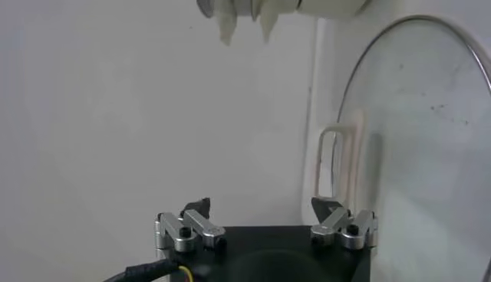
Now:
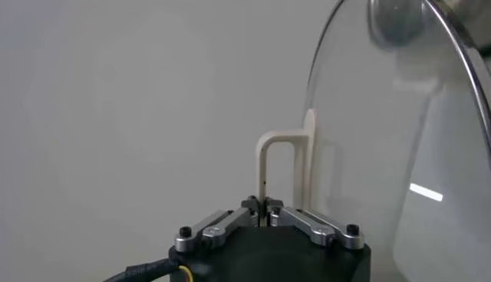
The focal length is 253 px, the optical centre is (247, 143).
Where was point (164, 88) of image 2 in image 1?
[94, 78]
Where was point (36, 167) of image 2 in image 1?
out of view
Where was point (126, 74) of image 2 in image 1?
[61, 67]
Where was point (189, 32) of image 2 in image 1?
[112, 30]
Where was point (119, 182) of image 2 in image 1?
[60, 165]
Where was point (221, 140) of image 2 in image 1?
[146, 121]
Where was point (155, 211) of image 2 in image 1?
[94, 190]
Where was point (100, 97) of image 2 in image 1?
[39, 89]
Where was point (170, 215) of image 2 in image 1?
[108, 192]
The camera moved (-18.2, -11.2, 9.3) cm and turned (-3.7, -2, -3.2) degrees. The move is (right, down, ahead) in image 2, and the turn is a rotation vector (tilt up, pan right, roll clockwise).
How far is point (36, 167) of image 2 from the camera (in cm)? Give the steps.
Match in image 1: out of view, so can't triangulate
Depth by eye ≈ 61.0 cm
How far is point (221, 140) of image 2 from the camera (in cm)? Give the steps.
Match in image 1: (146, 121)
Lens distortion: small
Without the rotation = (146, 121) rotated by (3.7, 2, 3.2) degrees = (157, 99)
Shift in x = 157 - 221 = -64 px
Pixels from centre = 157 - 247 = -90 px
Depth = (focal length × move right - pixels from centre × move ahead) / shift = (253 × (-18.2) - (-90) × 9.3) / (-64) = (-4604.6 - (-837)) / (-64) = -3767.6 / (-64) = 58.9 cm
